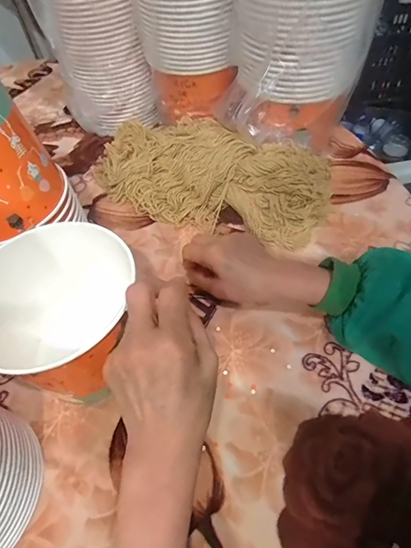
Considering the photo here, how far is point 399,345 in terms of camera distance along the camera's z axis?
0.36m

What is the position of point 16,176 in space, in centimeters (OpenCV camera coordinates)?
(-19.8, -10.1, 37.8)

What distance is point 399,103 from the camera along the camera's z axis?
1.57 meters

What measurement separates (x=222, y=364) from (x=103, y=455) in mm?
155

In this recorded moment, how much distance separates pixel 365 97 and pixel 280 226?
4.750ft

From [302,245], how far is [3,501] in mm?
437

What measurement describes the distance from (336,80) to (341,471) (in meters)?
0.46

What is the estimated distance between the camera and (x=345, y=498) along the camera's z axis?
0.33 m

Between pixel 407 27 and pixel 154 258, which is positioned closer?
pixel 154 258

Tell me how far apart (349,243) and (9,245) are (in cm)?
42.2

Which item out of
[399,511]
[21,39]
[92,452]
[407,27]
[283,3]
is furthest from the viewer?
[407,27]

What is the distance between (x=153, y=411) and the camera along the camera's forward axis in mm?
251

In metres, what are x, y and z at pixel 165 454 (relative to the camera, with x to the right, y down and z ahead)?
(-0.027, 0.122, 0.244)

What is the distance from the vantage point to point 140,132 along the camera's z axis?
1.867ft

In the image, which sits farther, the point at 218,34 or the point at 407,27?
the point at 407,27

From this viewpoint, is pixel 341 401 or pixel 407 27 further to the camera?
pixel 407 27

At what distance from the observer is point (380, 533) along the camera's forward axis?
313 millimetres

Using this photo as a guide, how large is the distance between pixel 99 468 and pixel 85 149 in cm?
54.9

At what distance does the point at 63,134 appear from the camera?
72.5 cm

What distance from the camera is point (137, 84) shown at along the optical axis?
641 mm

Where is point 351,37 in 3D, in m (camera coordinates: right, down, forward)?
(0.177, -0.287, 0.438)

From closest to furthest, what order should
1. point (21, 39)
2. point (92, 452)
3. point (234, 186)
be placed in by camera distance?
1. point (92, 452)
2. point (234, 186)
3. point (21, 39)

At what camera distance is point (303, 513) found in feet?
1.07
